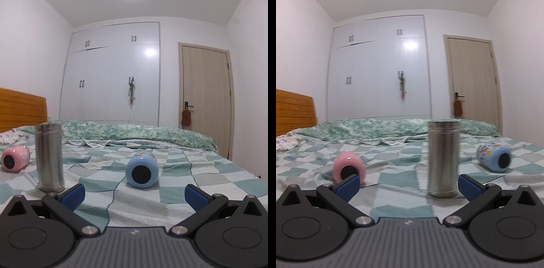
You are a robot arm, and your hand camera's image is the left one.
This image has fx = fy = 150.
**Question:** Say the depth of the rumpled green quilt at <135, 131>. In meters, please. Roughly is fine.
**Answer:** 1.13 meters

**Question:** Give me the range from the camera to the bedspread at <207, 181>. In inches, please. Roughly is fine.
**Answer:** 15 inches

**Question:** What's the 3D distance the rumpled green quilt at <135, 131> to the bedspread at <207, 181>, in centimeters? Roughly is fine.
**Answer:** 80 centimeters

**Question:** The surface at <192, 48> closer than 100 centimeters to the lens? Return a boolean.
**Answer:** False

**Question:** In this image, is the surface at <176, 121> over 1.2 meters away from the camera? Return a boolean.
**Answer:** True

